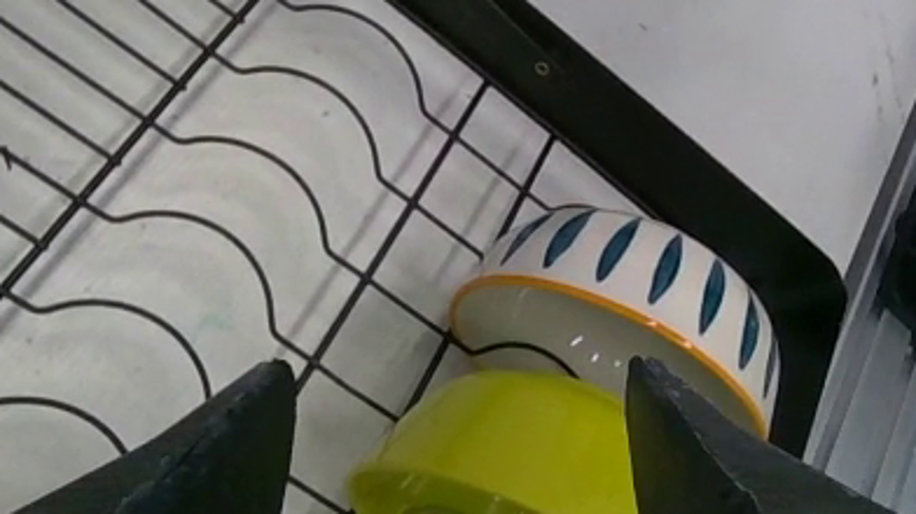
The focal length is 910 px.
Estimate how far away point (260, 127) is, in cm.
34.0
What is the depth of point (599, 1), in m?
0.450
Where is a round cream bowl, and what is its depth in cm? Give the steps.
Location: (604, 290)
Endpoints: (476, 271), (776, 345)
Apparent size = √((776 − 476)² + (345 − 271)²) = 309 px
True size ≈ 9.6 cm
Distance from the camera = focal length × true size ÷ apparent size = 910 × 9.6 ÷ 309 = 28.3 cm
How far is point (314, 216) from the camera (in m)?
0.340
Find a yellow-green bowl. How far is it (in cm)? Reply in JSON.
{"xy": [510, 454], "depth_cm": 23.7}
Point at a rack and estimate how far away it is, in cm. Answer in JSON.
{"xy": [132, 110], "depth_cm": 31.7}
